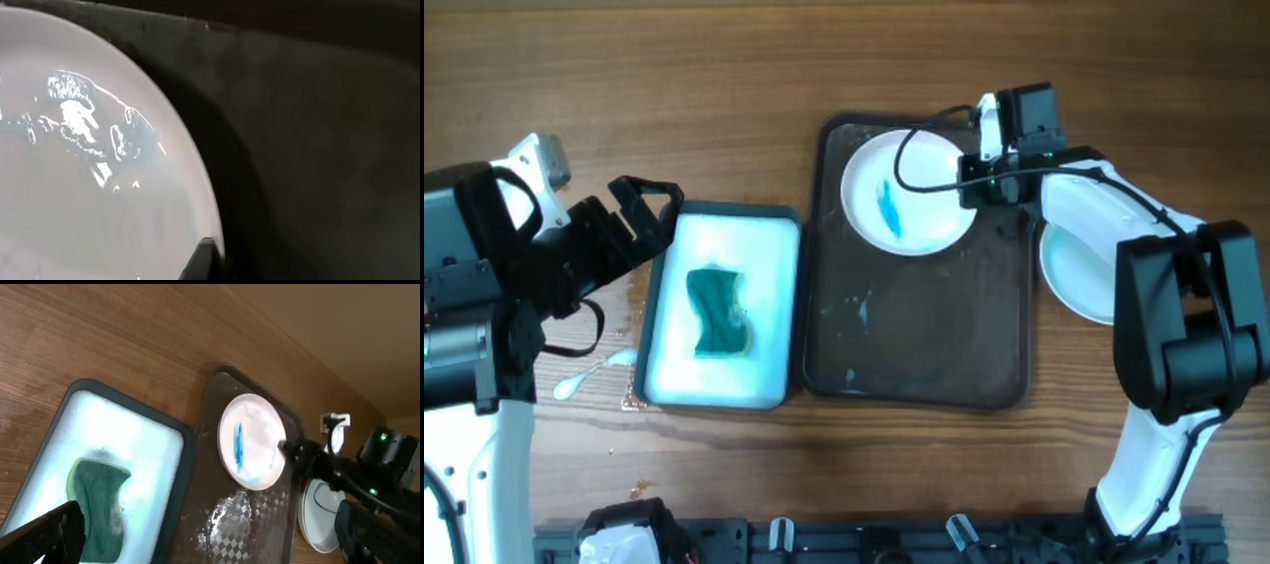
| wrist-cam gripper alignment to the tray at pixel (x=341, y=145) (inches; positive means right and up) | [1.6, 1.1] |
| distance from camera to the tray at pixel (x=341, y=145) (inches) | 3.9 |
